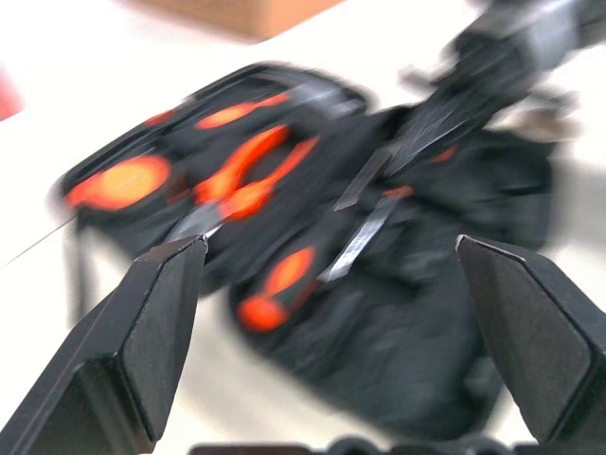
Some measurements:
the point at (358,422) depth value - 17.4 cm
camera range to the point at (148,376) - 6.6 cm
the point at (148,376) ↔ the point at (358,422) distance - 13.6 cm
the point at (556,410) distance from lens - 6.5 cm
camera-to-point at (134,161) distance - 26.5 cm
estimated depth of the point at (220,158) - 27.1 cm
